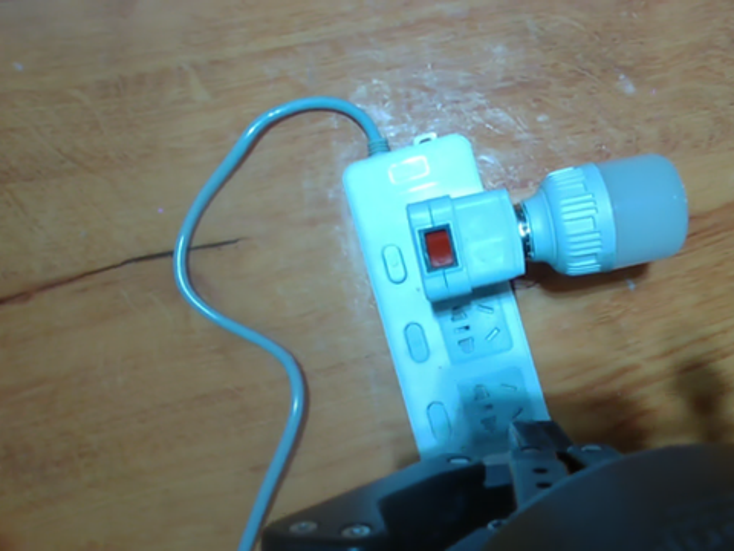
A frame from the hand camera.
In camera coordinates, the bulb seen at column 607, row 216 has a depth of 29 cm.
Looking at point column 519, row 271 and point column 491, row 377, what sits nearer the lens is point column 519, row 271.
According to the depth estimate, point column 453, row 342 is 35 cm from the camera.
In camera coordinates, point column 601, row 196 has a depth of 29 cm.
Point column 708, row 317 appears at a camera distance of 37 cm.
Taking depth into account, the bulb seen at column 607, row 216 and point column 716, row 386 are 15 cm apart.
